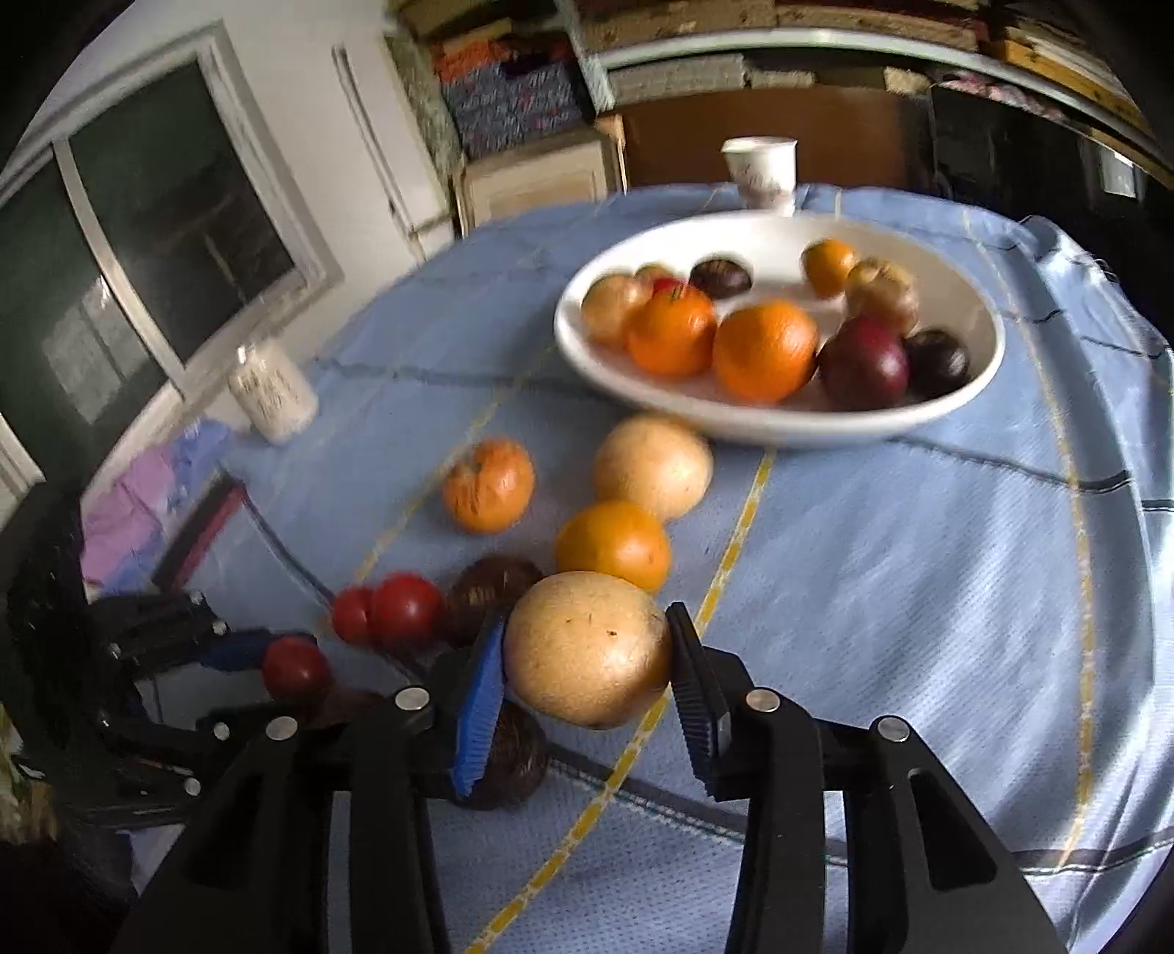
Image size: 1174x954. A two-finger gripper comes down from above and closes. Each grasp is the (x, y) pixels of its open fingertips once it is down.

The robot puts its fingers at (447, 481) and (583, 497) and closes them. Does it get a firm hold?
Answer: Yes

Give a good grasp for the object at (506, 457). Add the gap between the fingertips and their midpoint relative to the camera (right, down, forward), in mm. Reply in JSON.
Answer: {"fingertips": [[444, 543], [558, 465]], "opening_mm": 62, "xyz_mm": [-40, 2, 199]}

